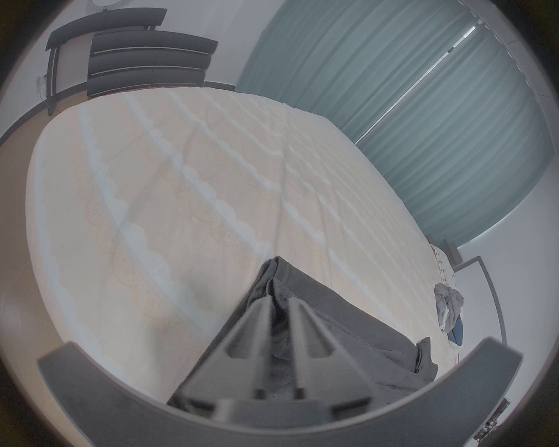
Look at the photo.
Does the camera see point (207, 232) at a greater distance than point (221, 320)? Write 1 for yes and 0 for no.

1

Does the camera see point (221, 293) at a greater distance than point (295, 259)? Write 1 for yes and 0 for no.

0

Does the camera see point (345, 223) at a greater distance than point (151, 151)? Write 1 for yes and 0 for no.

1

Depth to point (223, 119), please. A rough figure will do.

23 centimeters

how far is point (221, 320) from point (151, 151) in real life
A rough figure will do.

18 centimeters

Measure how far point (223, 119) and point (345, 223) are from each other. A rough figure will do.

29 centimeters

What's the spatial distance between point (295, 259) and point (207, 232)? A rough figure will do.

9 centimeters

